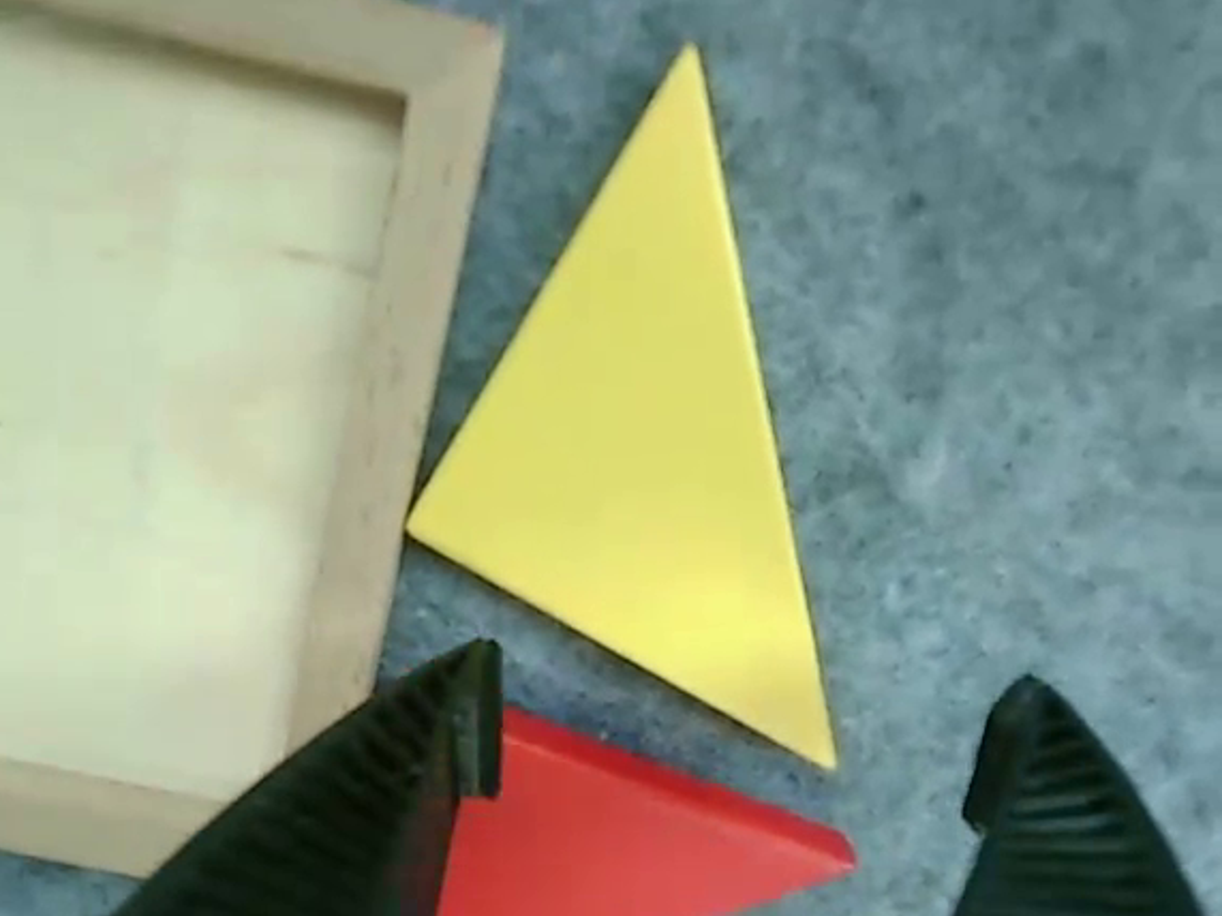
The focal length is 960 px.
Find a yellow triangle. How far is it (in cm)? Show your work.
Pixel: (606, 486)
Endpoints: (438, 470), (765, 406)
Size in pixels = √((765 - 438)² + (470 - 406)²) = 333 px
Physical size ≈ 4.3 cm
Distance from the camera = focal length × physical size / size in pixels = 960 × 4.3 / 333 = 12.4 cm
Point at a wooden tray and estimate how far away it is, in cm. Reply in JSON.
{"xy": [163, 204], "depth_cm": 12.2}
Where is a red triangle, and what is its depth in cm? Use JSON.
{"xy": [602, 852], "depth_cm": 13.8}
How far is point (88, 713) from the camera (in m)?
0.140
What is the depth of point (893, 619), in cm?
13.9
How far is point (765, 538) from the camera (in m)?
0.128
